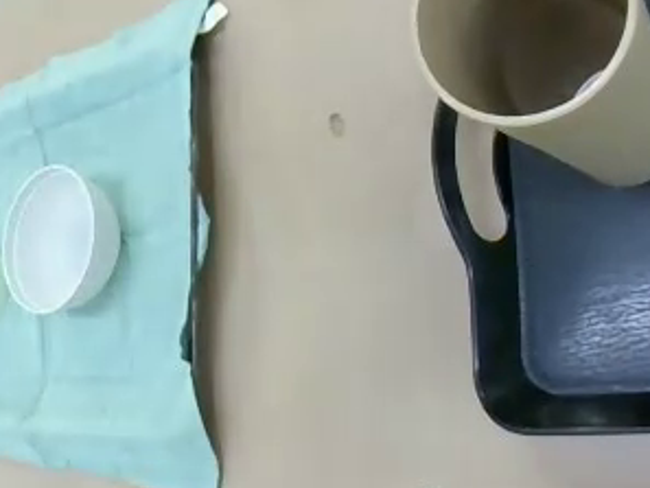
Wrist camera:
Prompt: From where this photo was taken, how far away is pixel (414, 257)? No need to be exact. Don't use digits.
Response: Forty-three centimetres.

Prompt: From where this photo was taken, how far away is pixel (53, 103)? No need to be exact. Don't use digits.
Response: Fifty-three centimetres.

Prompt: From where this photo was taken, how far away is pixel (355, 292)? No need to be exact. Don't use digits.
Response: Forty-four centimetres.

